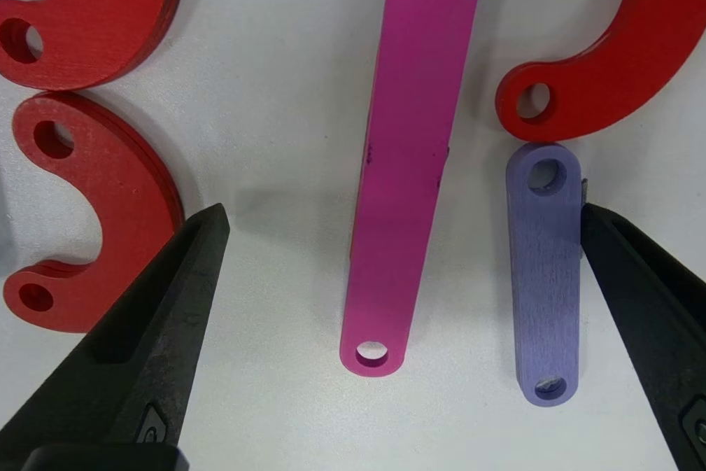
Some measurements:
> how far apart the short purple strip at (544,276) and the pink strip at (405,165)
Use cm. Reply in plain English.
Roughly 5.3 cm in a straight line.
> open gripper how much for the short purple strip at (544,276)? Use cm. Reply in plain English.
Maybe 1.9 cm.
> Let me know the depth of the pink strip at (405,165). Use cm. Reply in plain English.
Somewhere near 11.3 cm.
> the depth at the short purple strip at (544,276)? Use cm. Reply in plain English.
12.9 cm from the camera.
